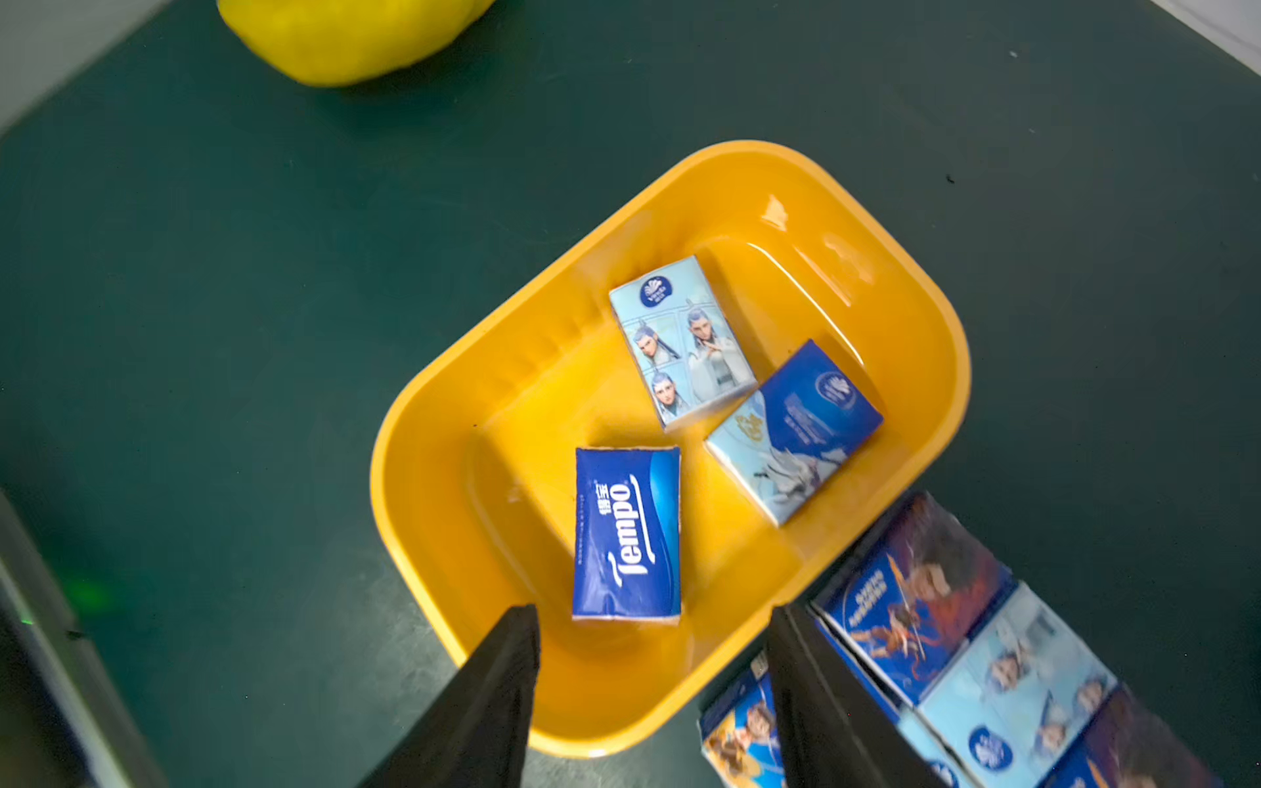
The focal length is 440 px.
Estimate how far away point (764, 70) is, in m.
0.305
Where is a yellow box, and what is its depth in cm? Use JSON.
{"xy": [532, 389], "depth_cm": 25.6}
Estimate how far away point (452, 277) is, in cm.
27.9
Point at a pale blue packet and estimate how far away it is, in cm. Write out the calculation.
Pixel: (685, 349)
Edge pixels: (648, 274), (712, 410)
Size in pixels = sqrt((712 - 648)**2 + (410 - 274)**2) = 150 px
Real size ~ 7.7 cm
Distance = focal length * real size / size in pixels = 440 * 7.7 / 150 = 22.6 cm
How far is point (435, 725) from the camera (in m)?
0.072
